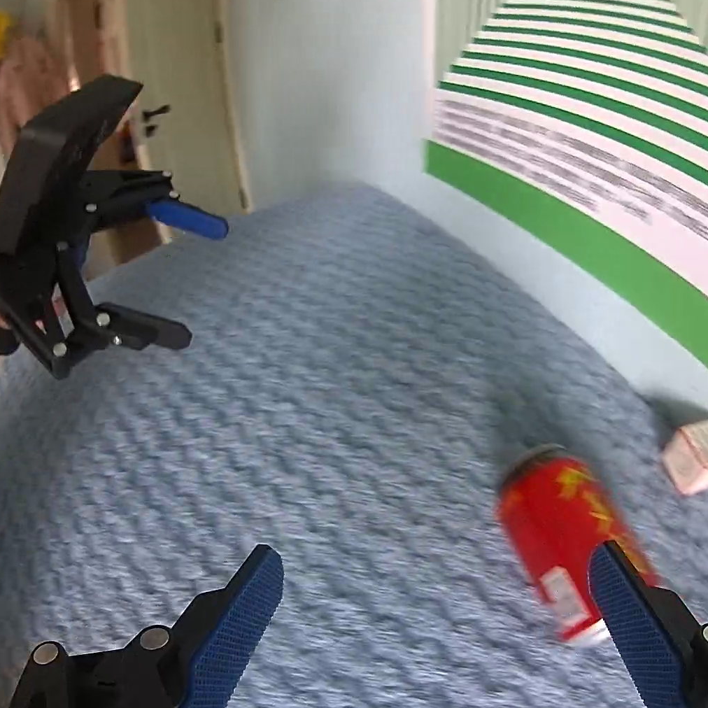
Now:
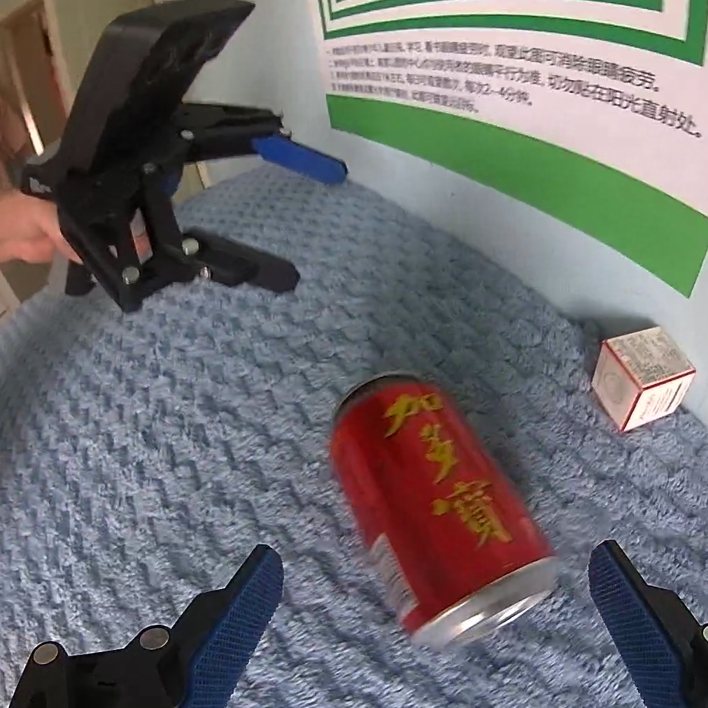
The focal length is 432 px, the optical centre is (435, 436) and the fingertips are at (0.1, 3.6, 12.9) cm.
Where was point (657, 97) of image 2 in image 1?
out of view
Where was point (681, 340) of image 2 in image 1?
out of view
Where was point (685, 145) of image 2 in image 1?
out of view
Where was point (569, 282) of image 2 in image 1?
[645, 369]
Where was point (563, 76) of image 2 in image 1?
[682, 211]
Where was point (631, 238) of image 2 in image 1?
[707, 350]
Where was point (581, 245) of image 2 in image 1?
[663, 343]
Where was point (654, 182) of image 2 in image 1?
out of view
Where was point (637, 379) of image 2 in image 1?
[703, 460]
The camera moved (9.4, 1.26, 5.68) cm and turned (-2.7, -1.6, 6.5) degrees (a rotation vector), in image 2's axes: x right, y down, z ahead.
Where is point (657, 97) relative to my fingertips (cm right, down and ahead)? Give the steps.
Same point in image 1: out of view, so can't triangulate
Depth ≈ 14.4 cm
Right of the camera ≈ 11.3 cm
Down from the camera ≈ -17.2 cm
Offset = (right, down, depth) - fingertips = (11.3, -17.2, 14.4) - (0.1, 3.6, 12.9) = (11.2, -20.8, 1.5) cm
Would the fingertips close on that exact spot? no
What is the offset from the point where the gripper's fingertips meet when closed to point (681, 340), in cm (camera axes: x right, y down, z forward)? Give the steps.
Same point in image 1: out of view, so can't triangulate
Depth ≈ 22.1 cm
Right of the camera ≈ 14.6 cm
Down from the camera ≈ -5.7 cm
Offset = (right, down, depth) - fingertips = (14.6, -5.7, 22.1) - (0.1, 3.6, 12.9) = (14.5, -9.3, 9.2) cm
Would the fingertips close on that exact spot? no
